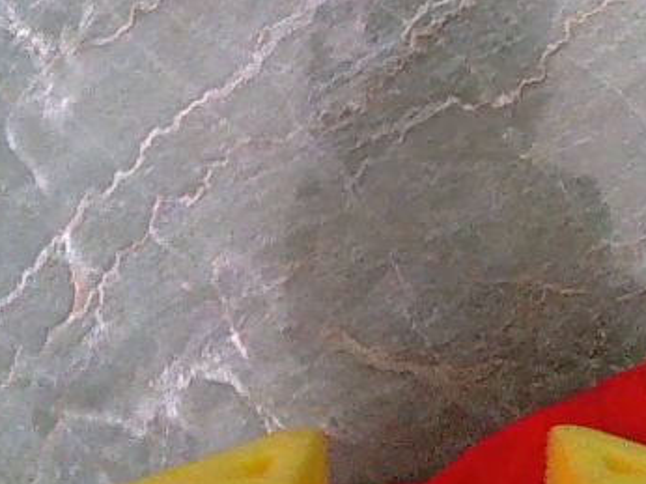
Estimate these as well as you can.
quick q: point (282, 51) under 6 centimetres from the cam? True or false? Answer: False
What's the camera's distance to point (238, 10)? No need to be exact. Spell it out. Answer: Eleven centimetres
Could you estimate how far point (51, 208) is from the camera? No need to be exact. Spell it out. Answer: Thirteen centimetres
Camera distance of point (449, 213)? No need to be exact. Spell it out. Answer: Twelve centimetres
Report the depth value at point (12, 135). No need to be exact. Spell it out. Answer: Thirteen centimetres
